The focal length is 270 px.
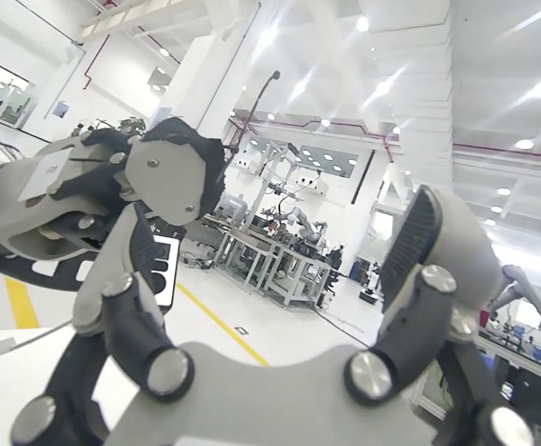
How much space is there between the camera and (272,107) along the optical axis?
21.276ft

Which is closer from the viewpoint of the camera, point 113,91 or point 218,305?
point 218,305

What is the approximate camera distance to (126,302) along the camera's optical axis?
0.255 feet

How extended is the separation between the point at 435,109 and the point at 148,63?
6522 millimetres

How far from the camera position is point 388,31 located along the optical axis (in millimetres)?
3313

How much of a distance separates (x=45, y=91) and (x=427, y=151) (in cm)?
814.3

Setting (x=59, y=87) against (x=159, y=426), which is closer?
(x=159, y=426)

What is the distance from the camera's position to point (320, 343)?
131.19 inches

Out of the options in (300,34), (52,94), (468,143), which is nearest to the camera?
(300,34)

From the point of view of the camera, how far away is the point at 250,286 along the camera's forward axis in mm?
4087

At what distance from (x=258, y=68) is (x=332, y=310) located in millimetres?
5035

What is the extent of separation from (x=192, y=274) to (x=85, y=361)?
3.659m

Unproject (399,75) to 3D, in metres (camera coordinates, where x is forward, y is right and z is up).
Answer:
(3.840, 2.024, 2.333)

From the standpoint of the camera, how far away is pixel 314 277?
4.460m

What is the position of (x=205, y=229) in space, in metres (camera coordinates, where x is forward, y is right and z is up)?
(4.396, -1.063, -0.061)

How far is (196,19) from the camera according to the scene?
15.838 feet

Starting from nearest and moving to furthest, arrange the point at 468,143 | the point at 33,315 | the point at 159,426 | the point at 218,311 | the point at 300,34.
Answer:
the point at 159,426 < the point at 33,315 < the point at 218,311 < the point at 300,34 < the point at 468,143

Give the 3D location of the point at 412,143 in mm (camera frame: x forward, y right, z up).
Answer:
(5136, 2866, 1642)

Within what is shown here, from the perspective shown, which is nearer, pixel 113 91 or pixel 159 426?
pixel 159 426

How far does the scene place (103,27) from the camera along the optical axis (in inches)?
214.89

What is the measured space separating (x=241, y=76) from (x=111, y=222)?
198.37 inches

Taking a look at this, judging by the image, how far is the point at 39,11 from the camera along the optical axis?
16.718 feet

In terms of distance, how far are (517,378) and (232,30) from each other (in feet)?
18.752
